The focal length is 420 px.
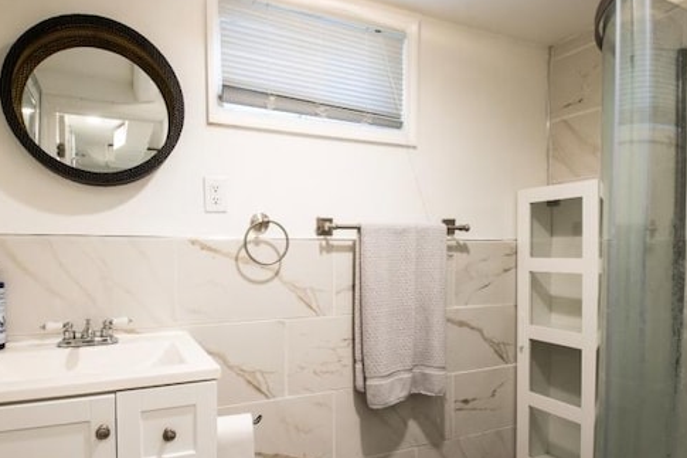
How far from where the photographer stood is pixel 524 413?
6.55 ft

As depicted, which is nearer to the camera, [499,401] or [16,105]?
[16,105]

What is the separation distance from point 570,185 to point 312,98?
3.79ft

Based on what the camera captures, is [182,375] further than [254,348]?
No

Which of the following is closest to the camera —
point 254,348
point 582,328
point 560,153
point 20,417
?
point 20,417

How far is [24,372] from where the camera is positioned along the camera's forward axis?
1.02 metres

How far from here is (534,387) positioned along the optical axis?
2.00 m

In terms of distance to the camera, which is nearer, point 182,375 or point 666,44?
point 182,375

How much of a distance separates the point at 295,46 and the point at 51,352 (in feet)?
4.38

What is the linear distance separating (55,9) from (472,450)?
92.0 inches

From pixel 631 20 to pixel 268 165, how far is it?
1.13 meters

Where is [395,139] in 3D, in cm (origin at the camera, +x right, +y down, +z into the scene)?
(21, -37, 179)

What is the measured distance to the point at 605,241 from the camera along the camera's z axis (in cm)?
119

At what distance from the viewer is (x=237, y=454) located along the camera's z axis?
115 centimetres

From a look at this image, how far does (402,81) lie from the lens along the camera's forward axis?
6.01 feet

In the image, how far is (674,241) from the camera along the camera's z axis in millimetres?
1147

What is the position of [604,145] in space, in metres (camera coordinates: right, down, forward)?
(0.71, -0.23, 1.22)

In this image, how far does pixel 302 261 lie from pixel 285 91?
25.7 inches

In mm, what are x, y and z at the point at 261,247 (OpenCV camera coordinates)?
(-304, 69, 1494)

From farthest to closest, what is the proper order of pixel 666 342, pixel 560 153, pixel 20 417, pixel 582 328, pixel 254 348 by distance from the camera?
pixel 560 153, pixel 582 328, pixel 254 348, pixel 666 342, pixel 20 417

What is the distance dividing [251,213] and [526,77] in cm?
155

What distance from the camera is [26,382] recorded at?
31.5 inches

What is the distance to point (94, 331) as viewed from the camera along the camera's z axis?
121 centimetres
